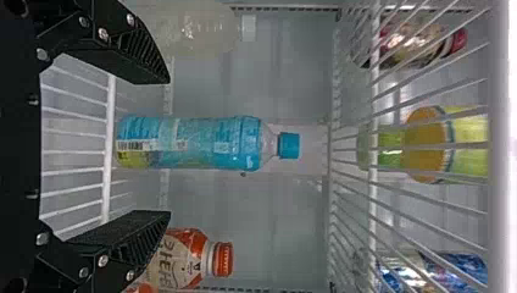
> Should the robot plan a wider path for the blue-capped bottle located at (x=227, y=143) than for the blue cap located at (x=288, y=138)?
Yes
> If your backpack had only a little room left, which would be easier to squeeze in: the blue-capped bottle located at (x=227, y=143) or the blue cap located at (x=288, y=138)?
The blue cap
